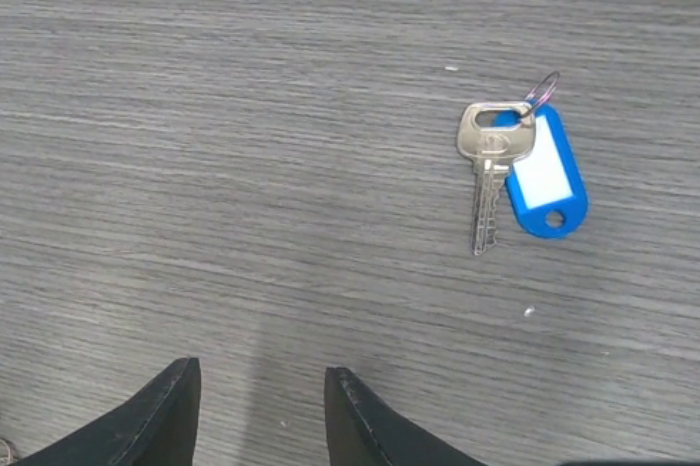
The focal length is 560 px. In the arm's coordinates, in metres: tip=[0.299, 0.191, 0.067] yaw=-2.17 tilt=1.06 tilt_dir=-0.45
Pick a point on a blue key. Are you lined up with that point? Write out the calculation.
Blue key: pixel (546, 190)
Going straight down, the gripper lands at: (297, 388)
Offset right in the picture: about 0.085 m
Offset up in the picture: about 0.064 m
Picture right, in the arm's axes = (cos(yaw), sin(yaw)) = (cos(-2.17), sin(-2.17)) = (-0.564, -0.826)
Picture up, in the arm's axes = (-sin(yaw), cos(yaw)) = (0.826, -0.564)
Move = offset right * picture right + offset up * picture up = 0.085 * (-0.564, -0.826) + 0.064 * (0.826, -0.564) = (0.005, -0.106) m
Goal = tip + move = (0.299, 0.191) + (0.005, -0.106) = (0.304, 0.085) m
Length of the move = sqrt(0.005^2 + (-0.106)^2) = 0.106 m
Lined up (within 0.02 m)? 0.106 >= 0.02, so no
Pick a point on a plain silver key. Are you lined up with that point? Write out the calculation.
Plain silver key: pixel (492, 150)
Going straight down, the gripper lands at: (297, 388)
Offset right in the picture: about 0.069 m
Offset up in the picture: about 0.080 m
Picture right, in the arm's axes = (cos(yaw), sin(yaw)) = (cos(-2.17), sin(-2.17)) = (-0.564, -0.826)
Picture up, in the arm's axes = (-sin(yaw), cos(yaw)) = (0.826, -0.564)
Move = offset right * picture right + offset up * picture up = 0.069 * (-0.564, -0.826) + 0.080 * (0.826, -0.564) = (0.027, -0.102) m
Goal = tip + move = (0.299, 0.191) + (0.027, -0.102) = (0.326, 0.089) m
Length of the move = sqrt(0.027^2 + (-0.102)^2) = 0.106 m
Lined up (within 0.02 m)? 0.106 >= 0.02, so no
